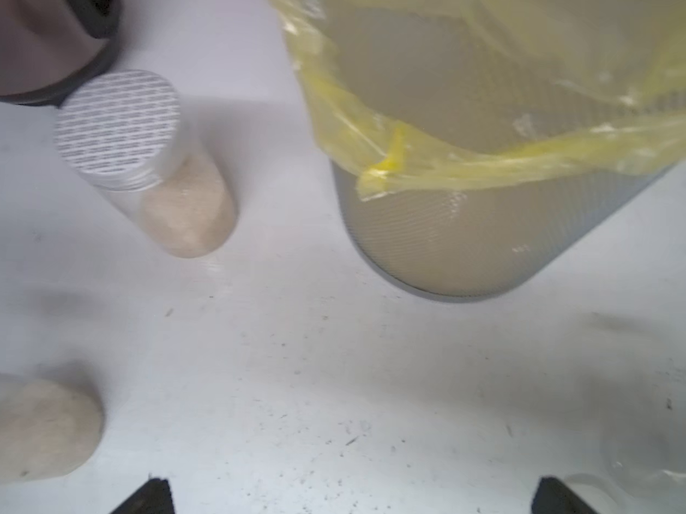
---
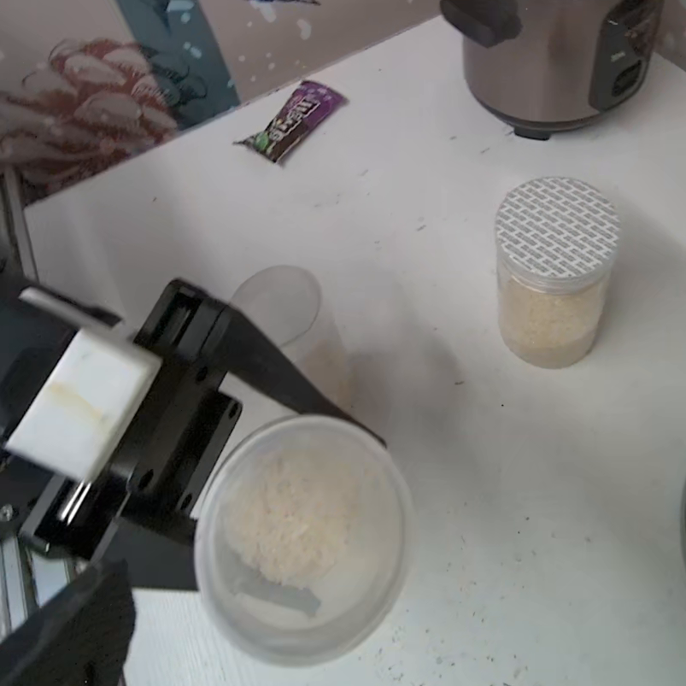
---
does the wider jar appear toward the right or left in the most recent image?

right

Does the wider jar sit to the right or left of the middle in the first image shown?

left

